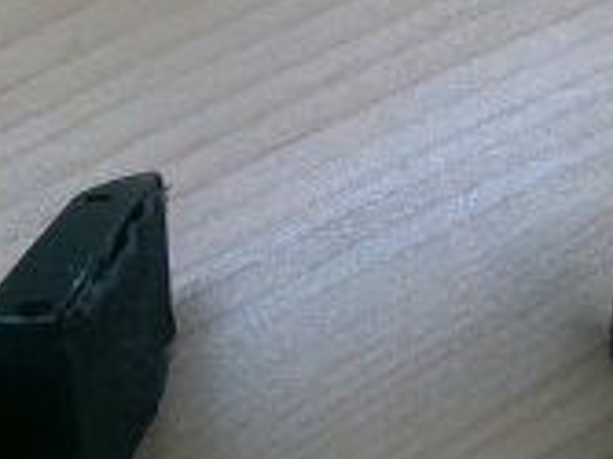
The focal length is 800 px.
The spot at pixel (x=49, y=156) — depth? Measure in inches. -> 4.8 inches
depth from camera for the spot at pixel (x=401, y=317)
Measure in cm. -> 10.9 centimetres
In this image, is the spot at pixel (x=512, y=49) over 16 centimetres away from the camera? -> no
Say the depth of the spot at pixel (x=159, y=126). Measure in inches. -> 4.9 inches
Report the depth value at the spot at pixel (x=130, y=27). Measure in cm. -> 13.3 centimetres
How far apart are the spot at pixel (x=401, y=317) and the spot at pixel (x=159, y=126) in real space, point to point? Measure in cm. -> 4.8 centimetres
